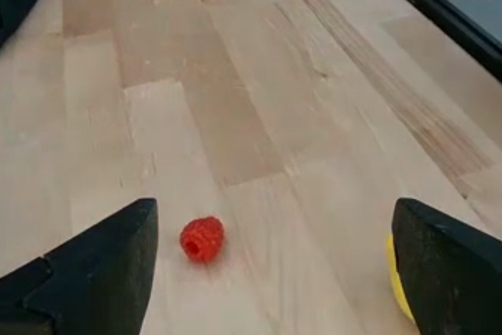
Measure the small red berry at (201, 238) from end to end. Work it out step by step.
True size ≈ 2.4 cm
Opposite edges: (201, 219), (201, 262)
Size in the image = 262 − 219 = 43 px
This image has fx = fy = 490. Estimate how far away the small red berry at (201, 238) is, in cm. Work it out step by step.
Depth = focal length × true size ÷ size in the image = 490 × 2.4 ÷ 43 = 27.3 cm
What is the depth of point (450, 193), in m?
0.297
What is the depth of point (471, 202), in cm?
29.1
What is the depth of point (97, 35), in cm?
46.3
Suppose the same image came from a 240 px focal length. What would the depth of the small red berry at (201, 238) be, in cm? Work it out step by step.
Depth = focal length × true size ÷ size in the image = 240 × 2.4 ÷ 43 = 13.4 cm
